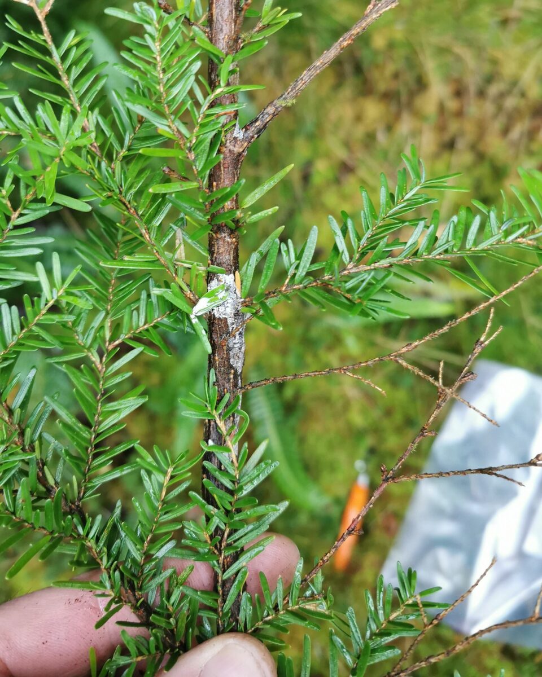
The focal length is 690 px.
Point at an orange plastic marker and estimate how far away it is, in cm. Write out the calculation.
Position in the image: (349, 515)
Endpoints: (340, 571), (363, 462)
Apparent span = sqrt((363 - 340)**2 + (571 - 462)**2) = 111 px
Actual span ~ 12.0 cm
Distance = focal length * actual span / apparent span = 690 * 12.0 / 111 = 74.6 cm
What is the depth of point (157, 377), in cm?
75.4
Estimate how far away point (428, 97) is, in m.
0.79
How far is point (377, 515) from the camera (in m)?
0.78
